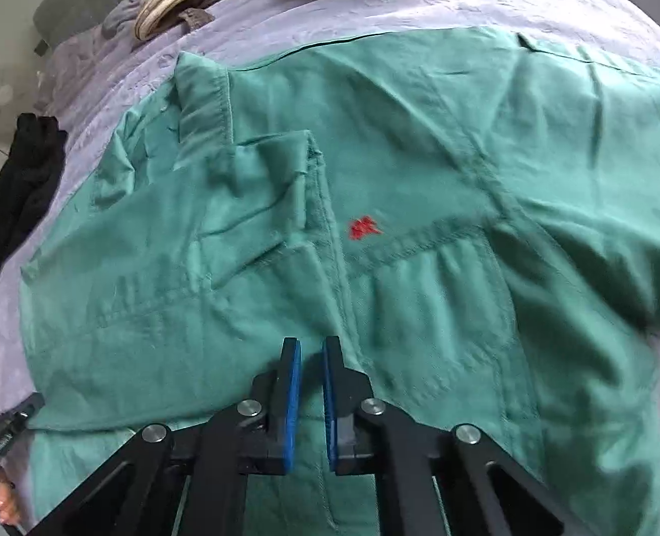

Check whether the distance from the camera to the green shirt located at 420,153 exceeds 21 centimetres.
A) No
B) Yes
A
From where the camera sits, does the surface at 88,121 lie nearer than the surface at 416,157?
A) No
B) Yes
A
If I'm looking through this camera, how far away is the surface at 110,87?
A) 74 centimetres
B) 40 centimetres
B
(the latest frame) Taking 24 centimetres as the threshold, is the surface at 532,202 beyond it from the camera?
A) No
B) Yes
A
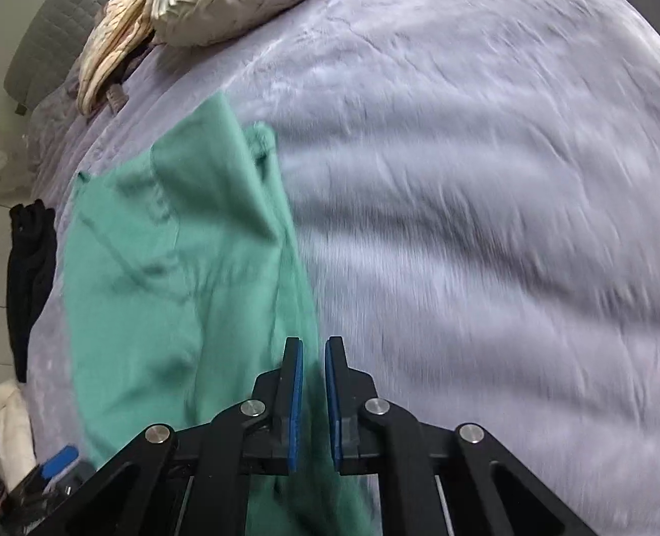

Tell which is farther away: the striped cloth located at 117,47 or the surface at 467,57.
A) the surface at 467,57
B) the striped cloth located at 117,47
B
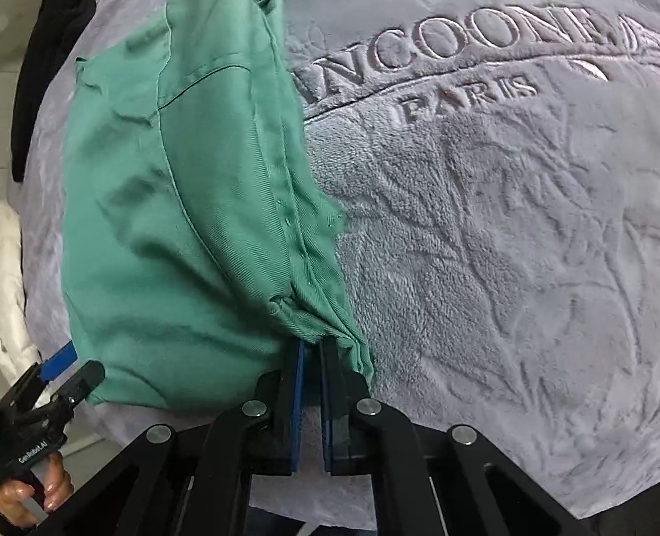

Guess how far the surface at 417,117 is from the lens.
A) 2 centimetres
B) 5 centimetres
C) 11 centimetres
C
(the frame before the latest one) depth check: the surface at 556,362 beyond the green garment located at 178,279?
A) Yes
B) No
B
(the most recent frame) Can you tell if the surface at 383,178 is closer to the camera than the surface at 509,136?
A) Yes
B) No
B
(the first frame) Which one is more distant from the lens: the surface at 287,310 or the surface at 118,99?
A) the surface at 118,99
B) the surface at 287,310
A
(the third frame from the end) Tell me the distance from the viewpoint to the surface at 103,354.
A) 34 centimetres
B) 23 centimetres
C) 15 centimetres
C
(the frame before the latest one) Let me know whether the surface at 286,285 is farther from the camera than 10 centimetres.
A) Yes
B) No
A
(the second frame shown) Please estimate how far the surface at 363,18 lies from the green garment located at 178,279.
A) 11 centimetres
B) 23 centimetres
B
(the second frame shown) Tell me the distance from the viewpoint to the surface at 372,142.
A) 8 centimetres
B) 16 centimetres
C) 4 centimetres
B
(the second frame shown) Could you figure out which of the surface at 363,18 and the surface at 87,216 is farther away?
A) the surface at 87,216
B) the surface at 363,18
A
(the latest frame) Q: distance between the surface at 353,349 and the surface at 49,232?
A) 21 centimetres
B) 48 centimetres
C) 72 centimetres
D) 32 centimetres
B
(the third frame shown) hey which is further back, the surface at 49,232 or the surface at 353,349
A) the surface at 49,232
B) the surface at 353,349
A
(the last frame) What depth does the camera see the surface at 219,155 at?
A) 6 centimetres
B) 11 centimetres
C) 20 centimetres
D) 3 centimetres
B
